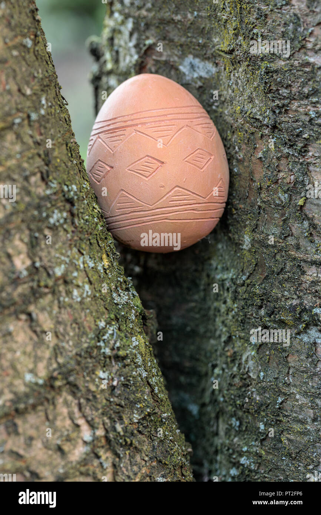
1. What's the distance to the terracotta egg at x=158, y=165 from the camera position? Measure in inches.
8.4in
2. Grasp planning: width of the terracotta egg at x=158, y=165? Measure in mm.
49mm
